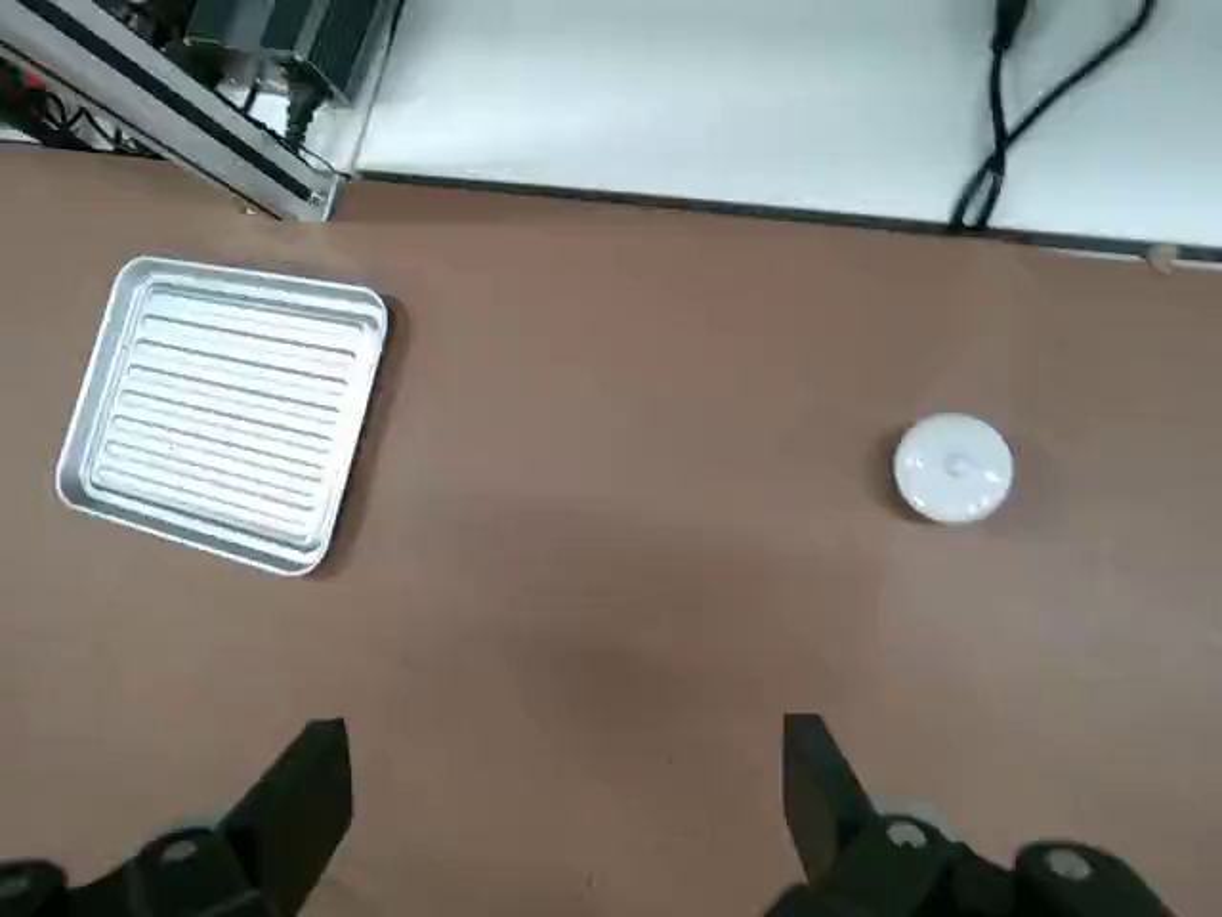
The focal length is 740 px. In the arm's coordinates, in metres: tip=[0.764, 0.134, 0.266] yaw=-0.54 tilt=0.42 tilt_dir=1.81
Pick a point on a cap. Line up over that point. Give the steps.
Cap: pixel (953, 469)
Spot straight below the gripper: (742, 642)
Offset right in the image ~ 0.107 m
Offset up in the image ~ 0.083 m
Image right, in the arm's axes = (cos(yaw), sin(yaw)) = (cos(-0.54), sin(-0.54)) = (0.858, -0.514)
Image up, in the arm's axes = (-sin(yaw), cos(yaw)) = (0.514, 0.858)
Move = offset right * image right + offset up * image up = 0.107 * (0.858, -0.514) + 0.083 * (0.514, 0.858) = (0.134, 0.016) m
Goal = tip + move = (0.764, 0.134) + (0.134, 0.016) = (0.898, 0.150) m
Distance to move = sqrt(0.134**2 + 0.016**2) = 0.135 m
Lined up already (within 0.02 m)? 0.135 >= 0.02, so no
